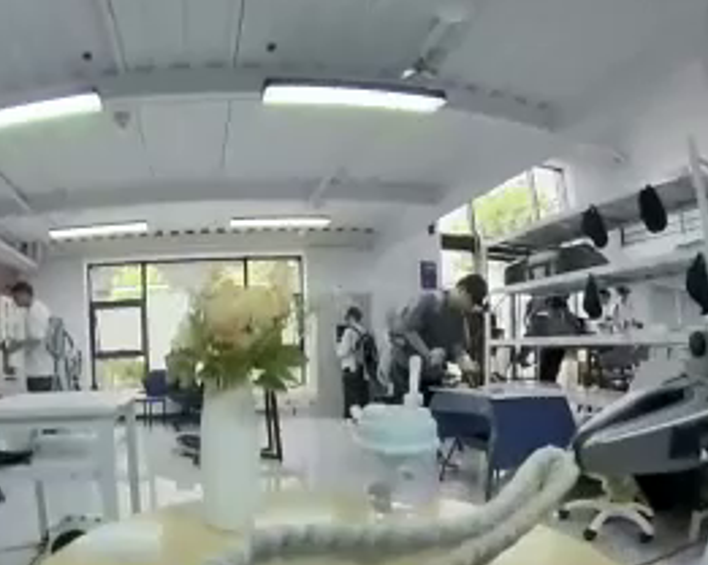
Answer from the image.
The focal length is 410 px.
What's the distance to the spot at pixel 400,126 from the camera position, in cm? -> 386.9 cm, roughly.
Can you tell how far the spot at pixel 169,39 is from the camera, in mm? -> Looks like 2331 mm.
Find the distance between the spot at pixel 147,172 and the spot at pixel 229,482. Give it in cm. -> roughly 424.1 cm
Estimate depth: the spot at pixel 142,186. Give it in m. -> The spot at pixel 142,186 sits about 4.159 m away.
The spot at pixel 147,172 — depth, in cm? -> Approximately 393.1 cm.
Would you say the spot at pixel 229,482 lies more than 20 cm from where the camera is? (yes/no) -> yes
